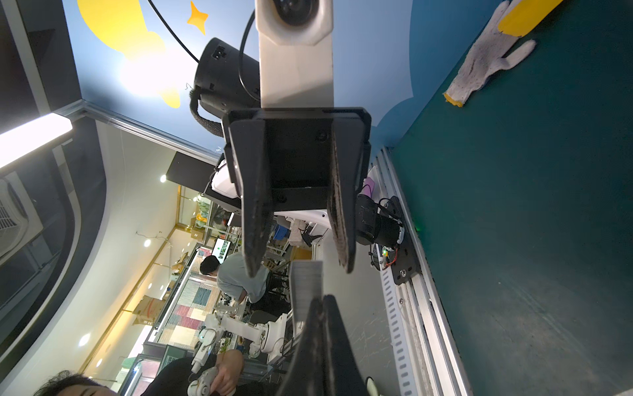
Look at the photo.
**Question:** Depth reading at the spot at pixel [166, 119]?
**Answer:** 74.6cm

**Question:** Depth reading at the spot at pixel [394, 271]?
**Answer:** 48.1cm

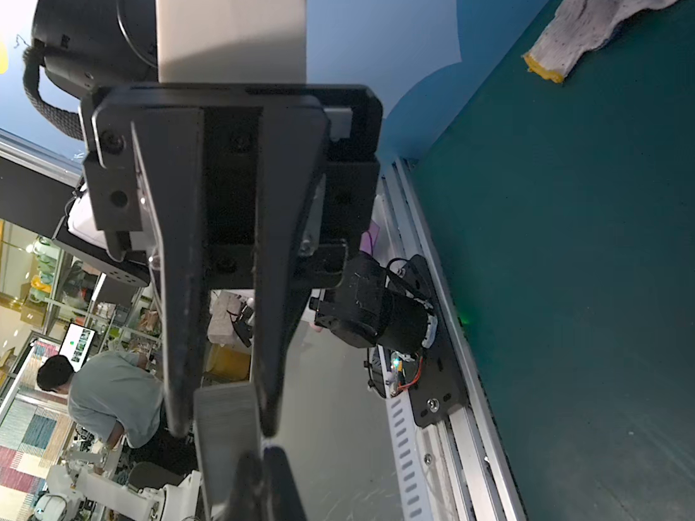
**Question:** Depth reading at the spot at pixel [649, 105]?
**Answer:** 41.9cm

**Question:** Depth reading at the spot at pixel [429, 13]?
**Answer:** 61.1cm

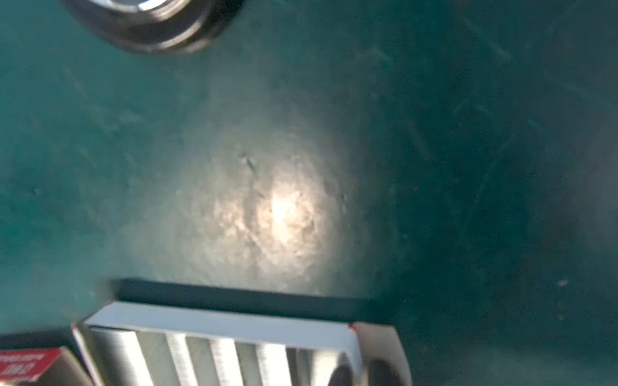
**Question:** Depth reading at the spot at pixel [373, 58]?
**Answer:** 6.3cm

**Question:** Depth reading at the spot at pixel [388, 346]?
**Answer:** 8.9cm

